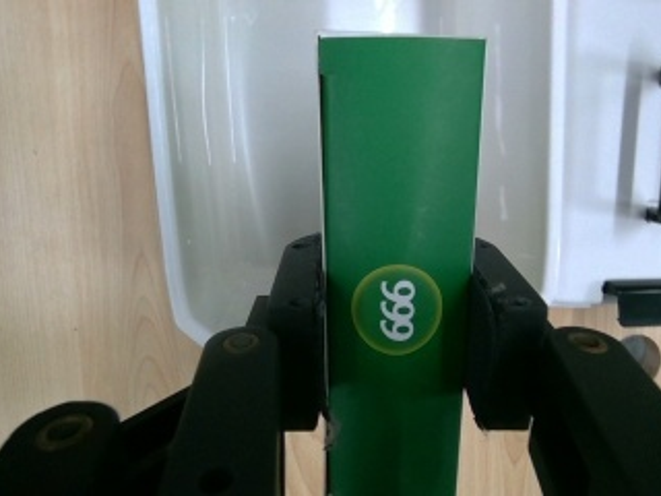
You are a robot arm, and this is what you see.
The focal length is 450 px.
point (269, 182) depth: 317 millimeters
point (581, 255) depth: 312 millimeters
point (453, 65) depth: 76 millimeters
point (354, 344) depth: 88 millimeters
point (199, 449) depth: 52 millimeters
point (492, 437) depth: 360 millimeters
